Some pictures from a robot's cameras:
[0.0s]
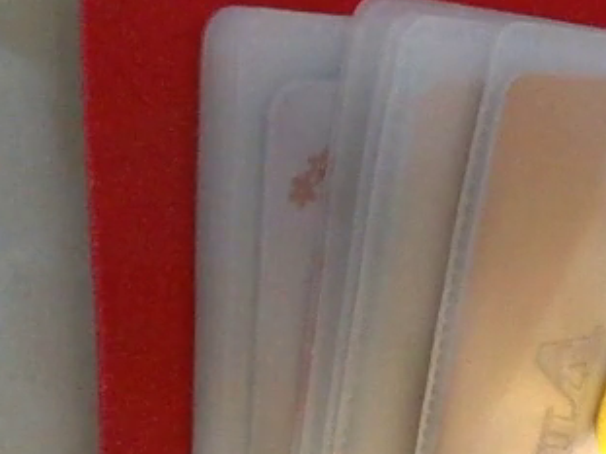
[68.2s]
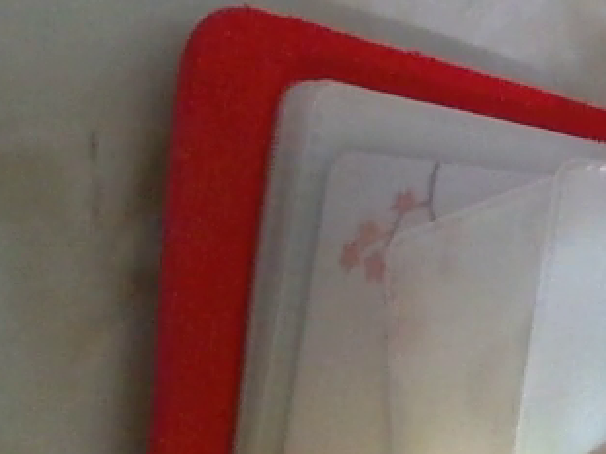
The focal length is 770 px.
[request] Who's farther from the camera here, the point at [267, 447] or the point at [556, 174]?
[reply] The point at [556, 174]
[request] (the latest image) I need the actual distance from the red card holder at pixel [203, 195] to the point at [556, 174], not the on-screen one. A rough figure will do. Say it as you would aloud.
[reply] Five centimetres
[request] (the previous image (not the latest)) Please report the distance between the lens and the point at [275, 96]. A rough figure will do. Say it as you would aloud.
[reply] Seven centimetres
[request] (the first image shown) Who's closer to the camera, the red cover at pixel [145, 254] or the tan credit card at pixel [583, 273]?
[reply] The red cover
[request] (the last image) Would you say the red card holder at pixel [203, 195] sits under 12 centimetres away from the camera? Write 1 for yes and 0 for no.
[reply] 1
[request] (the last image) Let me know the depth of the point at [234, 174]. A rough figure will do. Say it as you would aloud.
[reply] Eight centimetres
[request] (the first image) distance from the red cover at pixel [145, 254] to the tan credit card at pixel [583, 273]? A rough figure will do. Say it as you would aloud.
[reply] Six centimetres
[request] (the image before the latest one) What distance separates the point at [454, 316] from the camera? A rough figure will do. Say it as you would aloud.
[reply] Nine centimetres
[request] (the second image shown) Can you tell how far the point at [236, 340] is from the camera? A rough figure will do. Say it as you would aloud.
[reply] Eight centimetres
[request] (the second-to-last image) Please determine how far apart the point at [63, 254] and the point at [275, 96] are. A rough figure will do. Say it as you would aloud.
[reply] Three centimetres
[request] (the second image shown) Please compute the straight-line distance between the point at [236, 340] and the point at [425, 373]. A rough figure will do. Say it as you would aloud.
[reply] Three centimetres
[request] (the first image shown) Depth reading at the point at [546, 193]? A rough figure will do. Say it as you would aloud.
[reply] Nine centimetres
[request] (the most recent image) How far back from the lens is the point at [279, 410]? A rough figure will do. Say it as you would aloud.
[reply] Eight centimetres
